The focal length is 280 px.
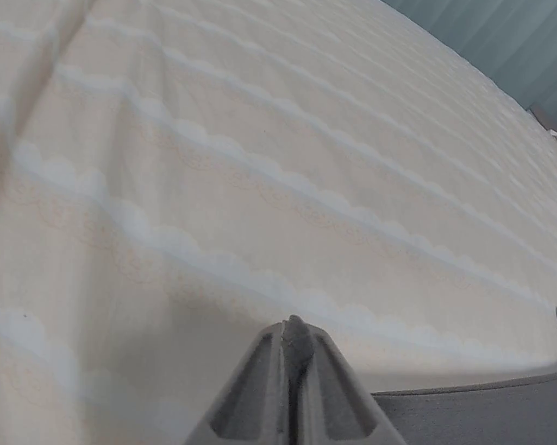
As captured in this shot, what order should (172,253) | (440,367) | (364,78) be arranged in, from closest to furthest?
(172,253) → (440,367) → (364,78)

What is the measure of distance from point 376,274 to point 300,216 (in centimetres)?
6.6

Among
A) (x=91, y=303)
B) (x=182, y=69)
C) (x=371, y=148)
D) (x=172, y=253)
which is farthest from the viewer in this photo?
(x=371, y=148)

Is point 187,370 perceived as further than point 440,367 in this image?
No

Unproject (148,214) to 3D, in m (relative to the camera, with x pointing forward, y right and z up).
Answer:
(0.145, -0.070, 0.003)

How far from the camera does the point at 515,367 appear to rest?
194 mm

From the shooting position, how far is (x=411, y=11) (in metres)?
0.960

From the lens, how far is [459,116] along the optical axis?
0.418 m

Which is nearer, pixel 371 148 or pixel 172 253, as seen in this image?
pixel 172 253

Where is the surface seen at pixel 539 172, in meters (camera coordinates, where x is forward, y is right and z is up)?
(0.506, 0.620, 0.100)

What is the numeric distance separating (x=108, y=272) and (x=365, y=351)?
0.473 ft

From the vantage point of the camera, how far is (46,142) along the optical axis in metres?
0.137

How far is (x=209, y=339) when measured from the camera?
13.1 cm

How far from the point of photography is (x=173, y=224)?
14.9 cm

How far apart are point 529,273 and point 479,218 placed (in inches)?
4.21

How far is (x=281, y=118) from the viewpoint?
224 millimetres

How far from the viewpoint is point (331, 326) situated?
15.7cm

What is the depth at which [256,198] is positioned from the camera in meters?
0.178

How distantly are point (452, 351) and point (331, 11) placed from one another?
0.562 metres

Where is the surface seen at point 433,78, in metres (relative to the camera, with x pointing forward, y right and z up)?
(0.471, 0.311, 0.281)

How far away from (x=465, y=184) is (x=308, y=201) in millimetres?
236

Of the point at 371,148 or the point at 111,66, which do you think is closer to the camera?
the point at 111,66

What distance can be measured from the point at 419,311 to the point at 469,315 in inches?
2.44
